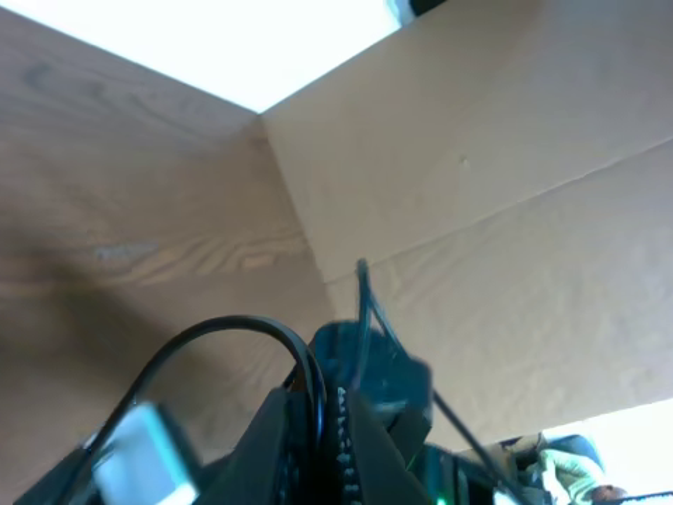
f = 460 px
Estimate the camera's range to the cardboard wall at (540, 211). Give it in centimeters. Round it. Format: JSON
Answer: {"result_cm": 84}
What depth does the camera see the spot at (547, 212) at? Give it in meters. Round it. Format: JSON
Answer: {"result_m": 0.84}
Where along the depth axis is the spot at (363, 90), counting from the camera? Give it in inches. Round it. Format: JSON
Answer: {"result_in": 37}
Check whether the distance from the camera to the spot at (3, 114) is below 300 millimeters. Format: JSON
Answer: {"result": false}
